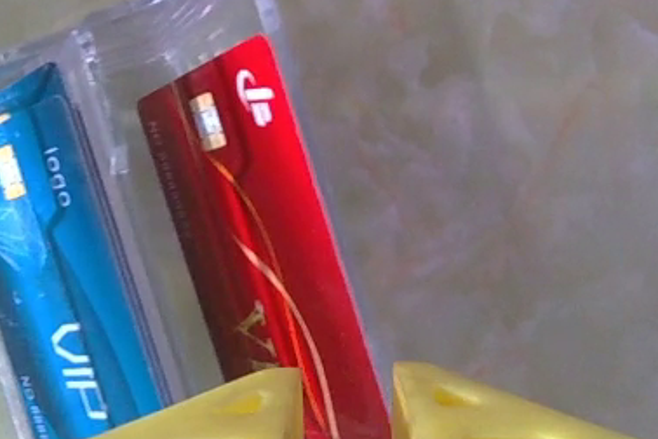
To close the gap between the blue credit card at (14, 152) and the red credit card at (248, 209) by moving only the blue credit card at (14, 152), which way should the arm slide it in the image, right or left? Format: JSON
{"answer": "right"}
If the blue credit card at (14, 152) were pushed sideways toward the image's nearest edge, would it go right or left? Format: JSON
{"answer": "left"}
